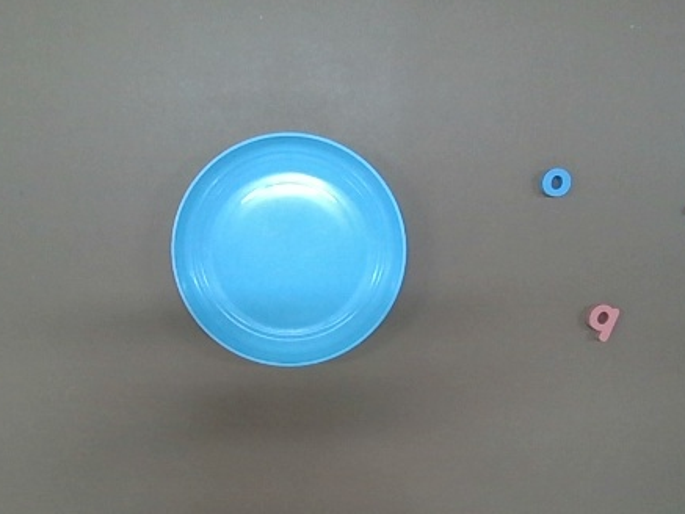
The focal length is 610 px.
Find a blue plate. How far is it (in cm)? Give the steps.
Pixel: (289, 237)
Opposite edges: (173, 249), (405, 249)
Size in the image = 405 - 173 = 232 px
True size ≈ 19.5 cm
Distance from the camera = focal length * true size / size in the image = 610 * 19.5 / 232 = 51.3 cm
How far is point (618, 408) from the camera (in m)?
0.570
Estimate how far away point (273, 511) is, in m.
0.581
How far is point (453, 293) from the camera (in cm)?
54.6
